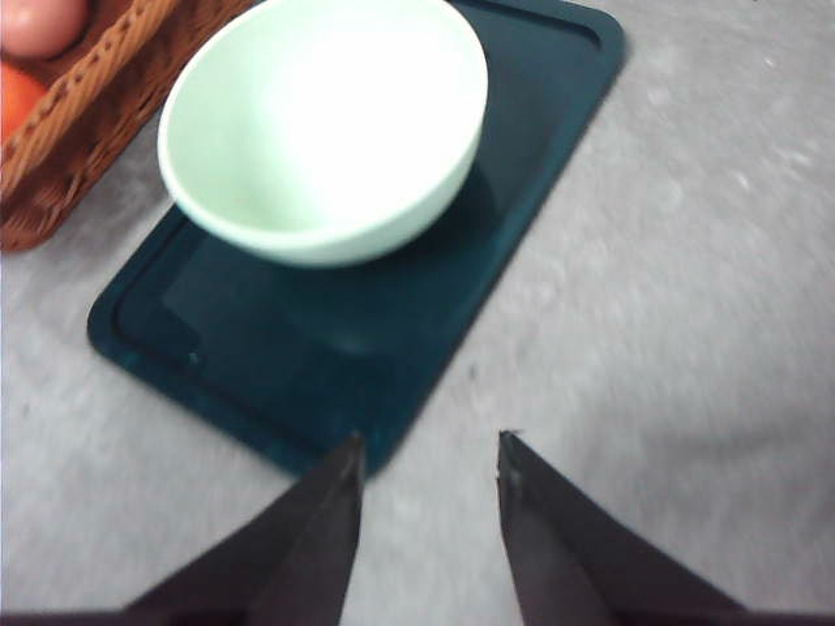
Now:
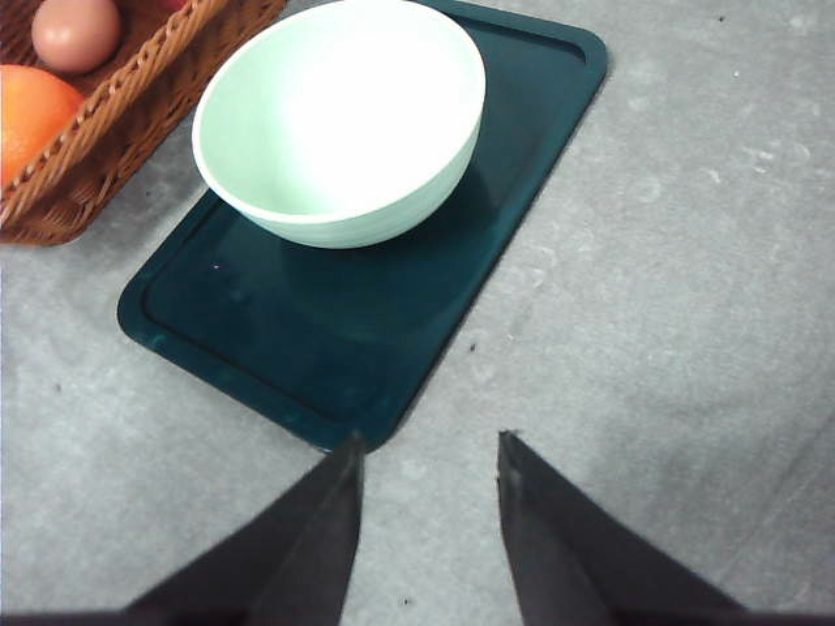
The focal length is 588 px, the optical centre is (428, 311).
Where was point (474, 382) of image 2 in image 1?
[474, 413]
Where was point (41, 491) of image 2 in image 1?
[9, 525]
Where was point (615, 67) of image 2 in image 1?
[633, 53]
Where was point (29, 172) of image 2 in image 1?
out of view
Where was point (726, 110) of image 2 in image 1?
[755, 104]
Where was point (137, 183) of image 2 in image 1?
[108, 182]
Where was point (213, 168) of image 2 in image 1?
[182, 176]
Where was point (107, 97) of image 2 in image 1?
[65, 94]
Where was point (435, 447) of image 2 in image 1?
[431, 486]
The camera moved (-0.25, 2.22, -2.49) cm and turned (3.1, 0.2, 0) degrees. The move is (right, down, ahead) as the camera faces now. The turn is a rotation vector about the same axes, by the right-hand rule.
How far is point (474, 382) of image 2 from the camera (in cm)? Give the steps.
Match in image 1: (474, 413)
Lens distortion: small
With the camera's turn undone = (474, 413) rotated by (-3.1, -0.2, 0) degrees = (472, 446)
Parallax in y = 446 - 382 = 64 px
Pixels from centre = 446 - 311 = 135 px
Depth = (focal length · move down - pixels from centre · move ahead) / parallax = (588 · 2.22 - 135 · (-2.49)) / 64 = (1305.36 - (-336.15)) / 64 = 1641.51 / 64 = 25.6 cm
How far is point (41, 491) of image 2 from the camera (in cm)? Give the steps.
Match in image 1: (9, 525)
Lens distortion: small
With the camera's turn undone = (9, 525) rotated by (-3.1, -0.2, 0) degrees = (-3, 562)
Parallax in y = 562 - 491 = 71 px
Pixels from centre = 562 - 311 = 251 px
Depth = (focal length · move down - pixels from centre · move ahead) / parallax = (588 · 2.22 - 251 · (-2.49)) / 71 = (1305.36 - (-624.99)) / 71 = 1930.35 / 71 = 27.2 cm
